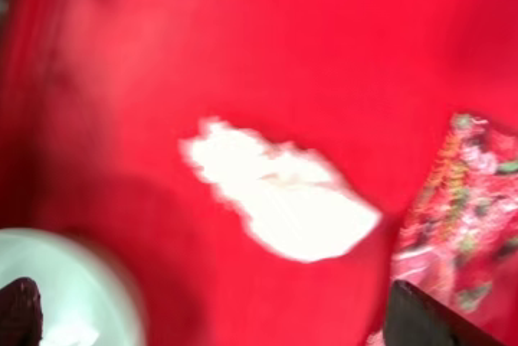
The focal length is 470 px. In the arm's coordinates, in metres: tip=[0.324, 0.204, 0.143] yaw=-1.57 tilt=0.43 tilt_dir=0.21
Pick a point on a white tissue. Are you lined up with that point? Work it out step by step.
White tissue: pixel (281, 186)
Spot straight below the gripper: (240, 194)
Offset right in the image ≈ 0.021 m
Offset up in the image ≈ 0.006 m
Image right, in the arm's axes = (cos(yaw), sin(yaw)) = (cos(-1.57), sin(-1.57)) = (0.001, -1.000)
Image up, in the arm's axes = (-sin(yaw), cos(yaw)) = (1.000, 0.001)
Move = offset right × image right + offset up × image up = 0.021 × (0.001, -1.000) + 0.006 × (1.000, 0.001) = (0.006, -0.021) m
Target = tip + move = (0.324, 0.204) + (0.006, -0.021) = (0.330, 0.183) m
Length of the move = √(0.006² + (-0.021)²) = 0.022 m
Lined up (within 0.02 m)? 0.022 ≥ 0.02, so no
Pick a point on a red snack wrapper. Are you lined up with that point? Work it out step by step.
Red snack wrapper: pixel (498, 182)
Spot straight below the gripper: (240, 194)
Offset right in the image ≈ 0.126 m
Offset up in the image ≈ 0.008 m
Image right, in the arm's axes = (cos(yaw), sin(yaw)) = (cos(-1.57), sin(-1.57)) = (0.001, -1.000)
Image up, in the arm's axes = (-sin(yaw), cos(yaw)) = (1.000, 0.001)
Move = offset right × image right + offset up × image up = 0.126 × (0.001, -1.000) + 0.008 × (1.000, 0.001) = (0.008, -0.126) m
Target = tip + move = (0.324, 0.204) + (0.008, -0.126) = (0.332, 0.078) m
Length of the move = √(0.008² + (-0.126)²) = 0.126 m
Lined up (within 0.02 m)? 0.126 ≥ 0.02, so no
